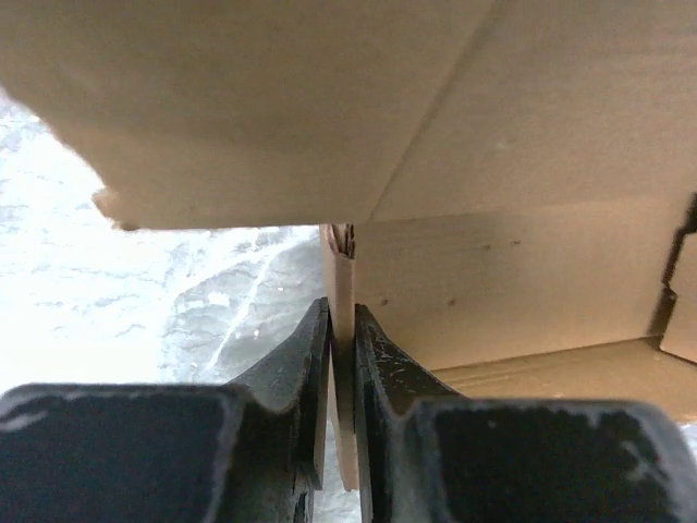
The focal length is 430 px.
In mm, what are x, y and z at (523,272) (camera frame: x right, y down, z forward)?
(69, 3, 168)

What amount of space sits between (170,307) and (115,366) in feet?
0.106

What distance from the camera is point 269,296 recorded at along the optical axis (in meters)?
0.197

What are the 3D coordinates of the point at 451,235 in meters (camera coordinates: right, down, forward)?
(0.037, -0.010, 0.153)

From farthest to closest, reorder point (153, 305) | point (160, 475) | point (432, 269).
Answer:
1. point (153, 305)
2. point (432, 269)
3. point (160, 475)

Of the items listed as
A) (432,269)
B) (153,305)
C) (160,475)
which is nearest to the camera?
(160,475)

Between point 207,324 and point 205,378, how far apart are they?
0.024 metres

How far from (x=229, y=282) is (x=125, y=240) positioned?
0.151 feet

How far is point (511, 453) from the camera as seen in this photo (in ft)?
0.097

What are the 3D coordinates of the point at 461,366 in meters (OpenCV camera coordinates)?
(0.049, 0.044, 0.185)

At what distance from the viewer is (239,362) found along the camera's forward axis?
0.194 metres

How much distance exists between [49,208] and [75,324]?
0.048 meters

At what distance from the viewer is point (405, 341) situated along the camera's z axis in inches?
6.74

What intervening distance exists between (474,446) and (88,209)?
18.7 cm

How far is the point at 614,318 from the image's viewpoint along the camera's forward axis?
18.6 cm

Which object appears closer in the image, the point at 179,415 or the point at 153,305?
the point at 179,415

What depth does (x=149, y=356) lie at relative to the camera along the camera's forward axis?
18.2cm

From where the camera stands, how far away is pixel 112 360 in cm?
17.7

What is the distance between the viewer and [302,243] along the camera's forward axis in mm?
201

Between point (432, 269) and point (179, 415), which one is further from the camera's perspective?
point (432, 269)

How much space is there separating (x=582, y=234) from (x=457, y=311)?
58mm

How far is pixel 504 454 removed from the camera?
3.0 centimetres

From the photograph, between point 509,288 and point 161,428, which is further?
point 509,288
